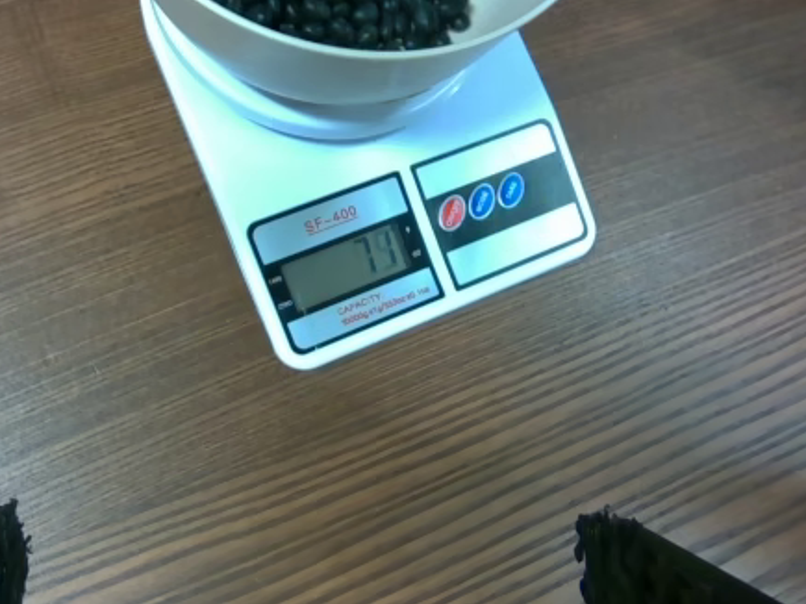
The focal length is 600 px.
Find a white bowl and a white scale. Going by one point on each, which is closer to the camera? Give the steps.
White bowl: at (319, 73), depth ~ 17.6 cm
White scale: at (401, 208), depth ~ 24.7 cm
Depths: 17.6 < 24.7
Answer: white bowl
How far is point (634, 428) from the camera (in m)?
0.27
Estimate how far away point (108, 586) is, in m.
0.23
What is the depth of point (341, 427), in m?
0.25
